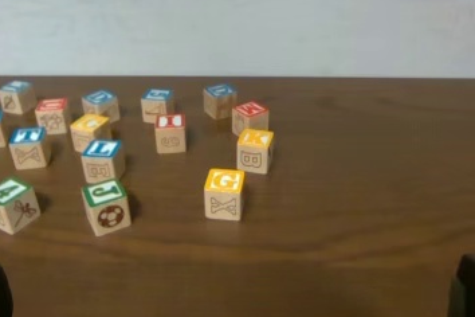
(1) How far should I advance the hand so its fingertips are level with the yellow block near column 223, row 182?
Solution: 9 inches.
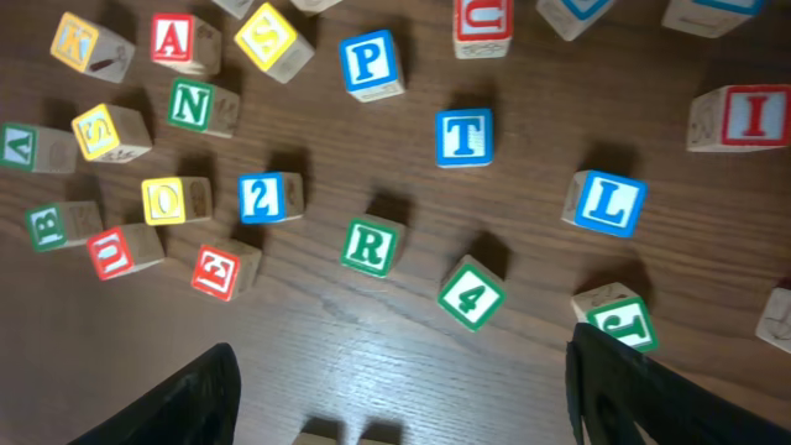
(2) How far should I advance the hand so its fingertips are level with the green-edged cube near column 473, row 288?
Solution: 5 inches.
